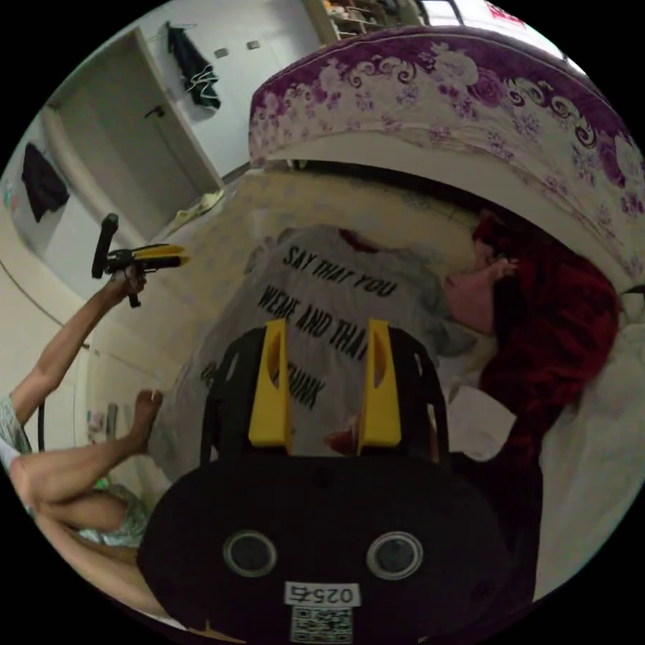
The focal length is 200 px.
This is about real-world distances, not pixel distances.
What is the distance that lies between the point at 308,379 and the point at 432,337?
267 millimetres

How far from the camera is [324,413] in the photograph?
351mm

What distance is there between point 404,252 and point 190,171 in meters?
2.183

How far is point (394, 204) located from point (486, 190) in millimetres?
288

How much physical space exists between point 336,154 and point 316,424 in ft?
2.437

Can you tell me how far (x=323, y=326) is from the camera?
450mm

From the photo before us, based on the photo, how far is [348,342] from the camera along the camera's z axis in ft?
1.358

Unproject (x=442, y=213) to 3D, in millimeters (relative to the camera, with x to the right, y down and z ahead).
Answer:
(331, -303, 446)

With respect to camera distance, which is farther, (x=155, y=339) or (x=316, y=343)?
(x=155, y=339)

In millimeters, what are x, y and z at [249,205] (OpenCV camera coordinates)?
(-395, -622, 922)

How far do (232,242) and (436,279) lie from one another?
31.94 inches

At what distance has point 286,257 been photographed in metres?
0.602

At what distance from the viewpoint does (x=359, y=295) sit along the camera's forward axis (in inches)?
18.28

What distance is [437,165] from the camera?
0.315 metres

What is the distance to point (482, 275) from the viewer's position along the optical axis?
33.6 cm

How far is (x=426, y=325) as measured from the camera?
382 mm

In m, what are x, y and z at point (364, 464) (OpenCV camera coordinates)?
(0.012, 0.039, 0.046)

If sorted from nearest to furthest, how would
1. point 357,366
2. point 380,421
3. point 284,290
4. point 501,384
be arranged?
point 380,421 < point 501,384 < point 357,366 < point 284,290

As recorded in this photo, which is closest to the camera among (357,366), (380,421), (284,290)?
(380,421)

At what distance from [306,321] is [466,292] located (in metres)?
0.372

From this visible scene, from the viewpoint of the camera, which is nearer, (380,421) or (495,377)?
(380,421)

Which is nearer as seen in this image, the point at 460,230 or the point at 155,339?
the point at 460,230

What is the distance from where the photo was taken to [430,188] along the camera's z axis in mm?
450
